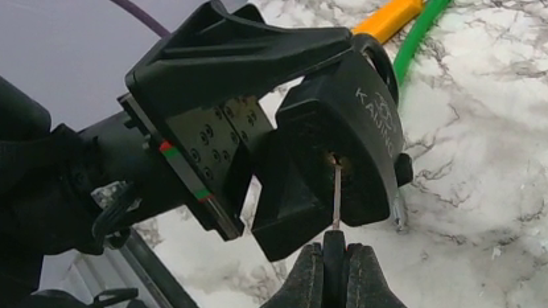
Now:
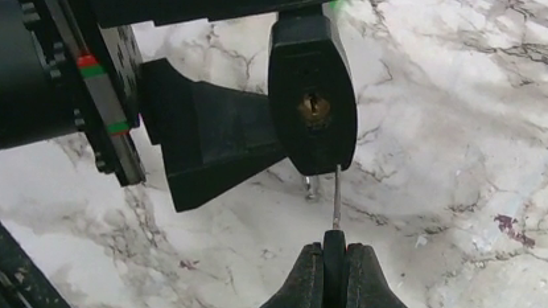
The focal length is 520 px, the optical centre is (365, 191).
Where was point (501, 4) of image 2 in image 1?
[545, 32]
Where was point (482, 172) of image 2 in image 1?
[544, 182]
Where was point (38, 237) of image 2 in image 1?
[208, 296]
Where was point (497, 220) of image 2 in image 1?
out of view
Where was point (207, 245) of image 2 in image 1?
hidden
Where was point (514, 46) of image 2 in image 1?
out of view
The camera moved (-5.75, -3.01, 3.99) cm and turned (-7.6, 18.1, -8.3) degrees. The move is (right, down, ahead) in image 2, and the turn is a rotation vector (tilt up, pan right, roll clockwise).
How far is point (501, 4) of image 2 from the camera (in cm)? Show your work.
Match in image 1: (545, 32)
Lens distortion: small
With the camera's turn undone = (545, 32) rotated by (7.6, -18.1, 8.3) degrees = (404, -18)
Parallax in x = 404 - 501 = -97 px
Pixels from centre = 404 - 365 = 39 px
Depth = (focal length * move right - pixels from centre * move ahead) / parallax = (520 * (-5.75) - 39 * 3.99) / (-97) = (-2990 - 155.61) / (-97) = -3145.61 / (-97) = 32.4 cm
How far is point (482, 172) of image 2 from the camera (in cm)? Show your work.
Match in image 1: (544, 182)
Lens distortion: small
With the camera's turn undone = (544, 182) rotated by (7.6, -18.1, 8.3) degrees = (379, 128)
Parallax in x = 379 - 482 = -103 px
Pixels from centre = 379 - 365 = 14 px
Depth = (focal length * move right - pixels from centre * move ahead) / parallax = (520 * (-5.75) - 14 * 3.99) / (-103) = (-2990 - 55.86) / (-103) = -3045.86 / (-103) = 29.6 cm
